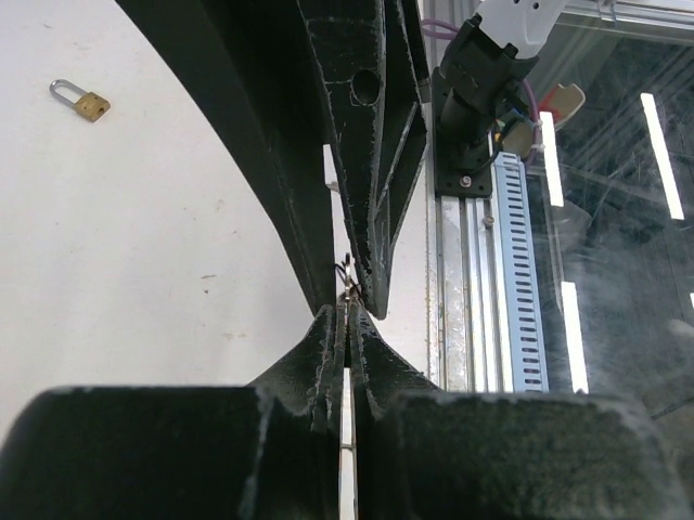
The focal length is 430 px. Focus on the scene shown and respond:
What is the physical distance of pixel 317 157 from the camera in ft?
0.51

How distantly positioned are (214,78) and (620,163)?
60.0 cm

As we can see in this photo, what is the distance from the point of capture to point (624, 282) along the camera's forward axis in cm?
49.1

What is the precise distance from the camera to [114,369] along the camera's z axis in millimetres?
402

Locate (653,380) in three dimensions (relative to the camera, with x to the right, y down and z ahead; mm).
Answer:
(328, 125, 451)

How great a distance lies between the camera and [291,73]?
0.415ft

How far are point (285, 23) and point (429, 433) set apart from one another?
0.372 feet

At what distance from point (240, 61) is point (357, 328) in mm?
78

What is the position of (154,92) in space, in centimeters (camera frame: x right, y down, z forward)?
(-23.9, -21.3, 52.2)

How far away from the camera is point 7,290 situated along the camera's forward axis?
41.9 centimetres

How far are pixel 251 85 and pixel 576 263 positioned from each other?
481mm

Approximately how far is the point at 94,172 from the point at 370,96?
1.527 ft

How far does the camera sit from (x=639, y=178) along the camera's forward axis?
549 millimetres

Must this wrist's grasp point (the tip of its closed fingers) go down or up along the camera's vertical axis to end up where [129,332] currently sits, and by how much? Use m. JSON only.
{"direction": "down", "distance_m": 0.049}

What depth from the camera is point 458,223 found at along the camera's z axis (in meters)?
0.50

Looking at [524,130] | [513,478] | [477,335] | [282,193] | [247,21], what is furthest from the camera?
[524,130]

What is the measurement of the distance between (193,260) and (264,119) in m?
0.36

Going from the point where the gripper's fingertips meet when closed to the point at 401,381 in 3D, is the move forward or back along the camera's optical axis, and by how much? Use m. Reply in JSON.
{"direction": "back", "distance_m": 0.067}

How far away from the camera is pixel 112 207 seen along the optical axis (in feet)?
1.51

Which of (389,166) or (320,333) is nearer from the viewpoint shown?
(320,333)

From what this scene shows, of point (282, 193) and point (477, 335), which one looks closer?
point (282, 193)

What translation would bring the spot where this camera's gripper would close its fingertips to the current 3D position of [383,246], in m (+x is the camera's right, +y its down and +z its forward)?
(0.013, -0.024, 0.002)

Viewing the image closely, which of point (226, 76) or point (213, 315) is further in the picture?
point (213, 315)

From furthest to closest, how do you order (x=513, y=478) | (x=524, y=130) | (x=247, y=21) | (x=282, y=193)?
(x=524, y=130)
(x=282, y=193)
(x=247, y=21)
(x=513, y=478)

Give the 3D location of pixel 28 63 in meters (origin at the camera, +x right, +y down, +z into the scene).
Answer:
(-0.394, -0.249, 0.520)

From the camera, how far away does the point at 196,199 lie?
0.47m

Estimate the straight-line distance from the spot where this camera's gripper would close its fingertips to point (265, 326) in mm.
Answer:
297
